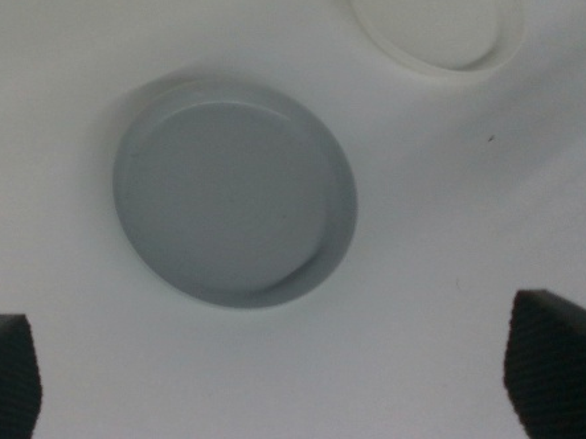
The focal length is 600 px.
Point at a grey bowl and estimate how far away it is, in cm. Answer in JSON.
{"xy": [234, 191], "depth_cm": 45.3}
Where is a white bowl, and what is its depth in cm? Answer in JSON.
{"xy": [430, 11], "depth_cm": 58.5}
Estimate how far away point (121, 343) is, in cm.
39.6
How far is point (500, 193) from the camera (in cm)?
51.9
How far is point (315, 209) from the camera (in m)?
0.46
